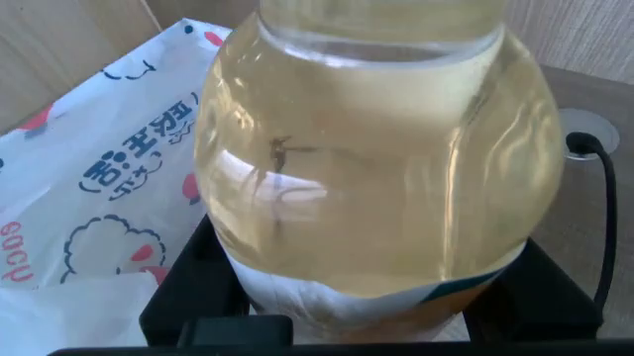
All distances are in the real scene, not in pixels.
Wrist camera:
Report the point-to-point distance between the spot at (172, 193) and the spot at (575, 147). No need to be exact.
35 cm.
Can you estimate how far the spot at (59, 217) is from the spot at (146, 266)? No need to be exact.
7 cm.
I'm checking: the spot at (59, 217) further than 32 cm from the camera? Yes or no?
No.
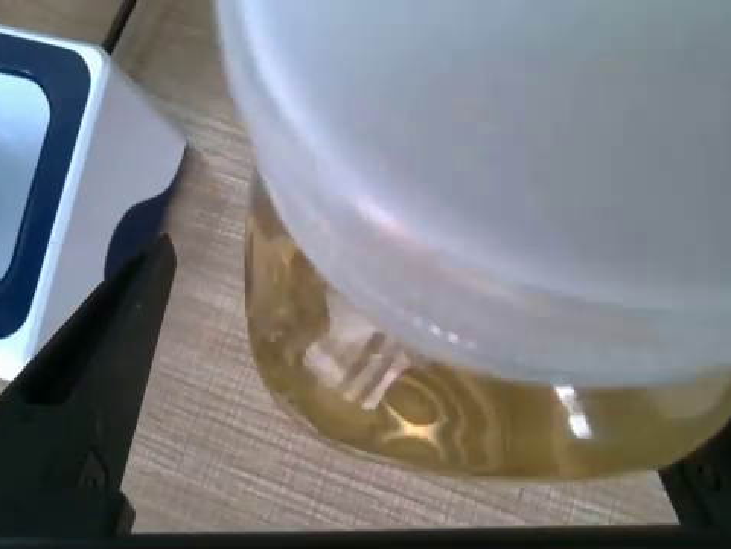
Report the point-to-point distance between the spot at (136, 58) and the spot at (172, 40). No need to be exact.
2 cm.
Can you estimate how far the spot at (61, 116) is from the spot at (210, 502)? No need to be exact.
13 cm.
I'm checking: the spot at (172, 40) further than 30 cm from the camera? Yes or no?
No.
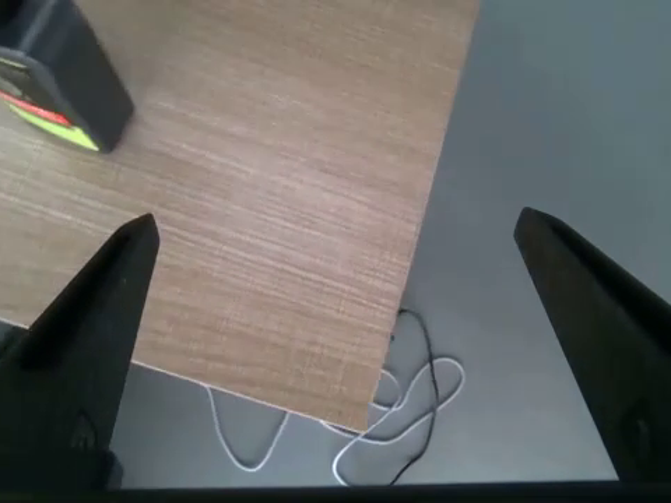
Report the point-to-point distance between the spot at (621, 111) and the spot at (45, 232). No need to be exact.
144 cm.
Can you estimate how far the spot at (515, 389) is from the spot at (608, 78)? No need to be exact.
88 cm.
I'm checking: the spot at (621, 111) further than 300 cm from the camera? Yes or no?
No.
